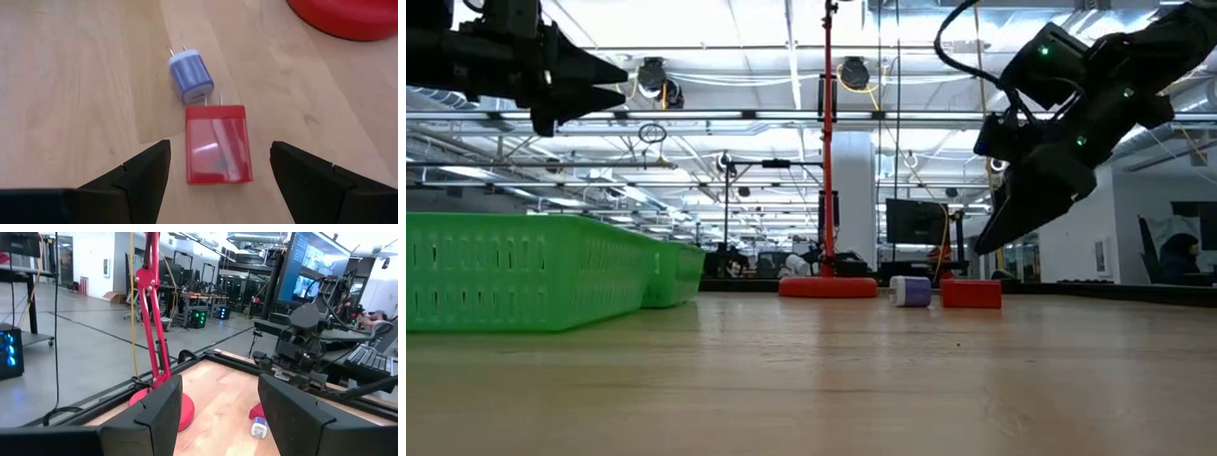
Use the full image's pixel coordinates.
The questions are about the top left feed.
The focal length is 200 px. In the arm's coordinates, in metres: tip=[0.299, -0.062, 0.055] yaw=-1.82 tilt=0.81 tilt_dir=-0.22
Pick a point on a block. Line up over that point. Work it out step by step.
Block: pixel (218, 151)
Going straight down, the gripper lands at: (217, 158)
Gap right in the image ≈ 0.001 m
Gap up in the image ≈ 0.004 m
Image right, in the arm's axes = (cos(yaw), sin(yaw)) = (cos(-1.82), sin(-1.82)) = (-0.247, -0.969)
Image up, in the arm's axes = (-sin(yaw), cos(yaw)) = (0.969, -0.247)
Move = gap right × image right + gap up × image up = 0.001 × (-0.247, -0.969) + 0.004 × (0.969, -0.247) = (0.004, -0.002) m
Goal = tip + move = (0.299, -0.062) + (0.004, -0.002) = (0.303, -0.064) m
Distance to move = √(0.004² + (-0.002)²) = 0.004 m
Lined up to begin with (within 0.02 m)? 0.004 < 0.02, so yes
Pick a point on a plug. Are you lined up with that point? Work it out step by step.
Plug: pixel (191, 77)
Going straight down, the gripper lands at: (217, 158)
Gap right in the image ≈ -0.019 m
Gap up in the image ≈ 0.062 m
Image right, in the arm's axes = (cos(yaw), sin(yaw)) = (cos(-1.82), sin(-1.82)) = (-0.247, -0.969)
Image up, in the arm's axes = (-sin(yaw), cos(yaw)) = (0.969, -0.247)
Move = gap right × image right + gap up × image up = -0.019 × (-0.247, -0.969) + 0.062 × (0.969, -0.247) = (0.065, 0.003) m
Goal = tip + move = (0.299, -0.062) + (0.065, 0.003) = (0.364, -0.059) m
Distance to move = √(0.065² + 0.003²) = 0.065 m
Lined up (within 0.02 m)? 0.065 ≥ 0.02, so no
